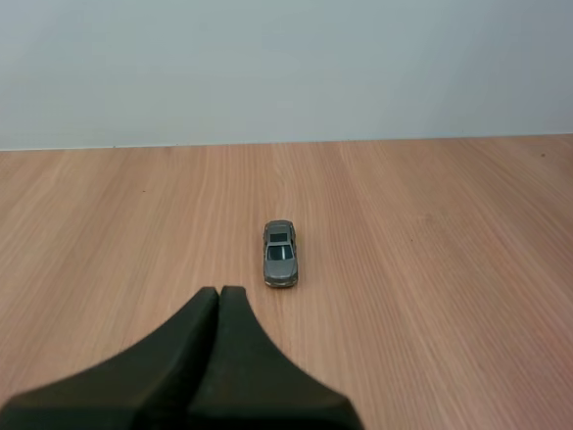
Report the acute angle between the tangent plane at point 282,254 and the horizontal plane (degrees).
22

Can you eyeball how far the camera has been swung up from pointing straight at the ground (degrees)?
52

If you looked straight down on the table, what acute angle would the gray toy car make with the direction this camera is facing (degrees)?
2

